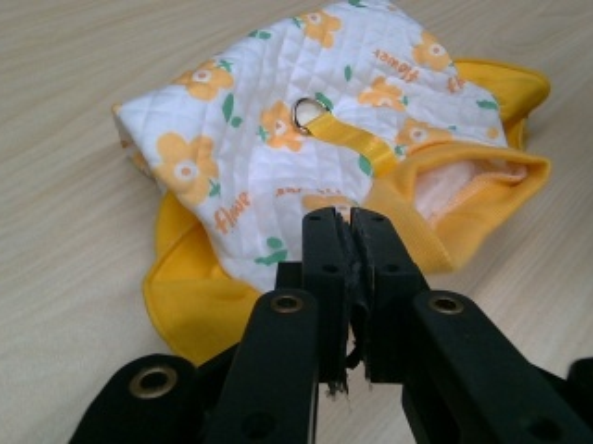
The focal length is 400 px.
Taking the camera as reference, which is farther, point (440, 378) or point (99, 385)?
point (99, 385)

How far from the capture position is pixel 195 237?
0.166m

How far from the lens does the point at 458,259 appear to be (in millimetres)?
160

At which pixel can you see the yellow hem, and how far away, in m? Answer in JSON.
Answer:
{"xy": [404, 219], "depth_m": 0.161}

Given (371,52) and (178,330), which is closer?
(178,330)

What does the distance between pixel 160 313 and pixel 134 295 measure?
5.0 centimetres

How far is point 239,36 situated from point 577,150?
240 millimetres

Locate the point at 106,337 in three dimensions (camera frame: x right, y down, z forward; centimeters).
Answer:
(-7.5, 4.6, 16.2)

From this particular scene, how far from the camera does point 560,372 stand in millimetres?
180

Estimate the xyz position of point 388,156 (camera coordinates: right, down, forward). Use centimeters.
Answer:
(4.4, -3.2, 19.3)

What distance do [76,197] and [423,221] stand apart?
0.158 m

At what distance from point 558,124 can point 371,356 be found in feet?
0.897

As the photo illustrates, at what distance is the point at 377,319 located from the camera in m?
0.078

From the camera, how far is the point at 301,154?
0.198 m

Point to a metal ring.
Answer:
[310, 111]

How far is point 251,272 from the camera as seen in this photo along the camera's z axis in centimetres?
15.4

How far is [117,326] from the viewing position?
0.164m

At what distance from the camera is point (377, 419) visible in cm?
16.0

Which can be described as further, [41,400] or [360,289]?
[41,400]
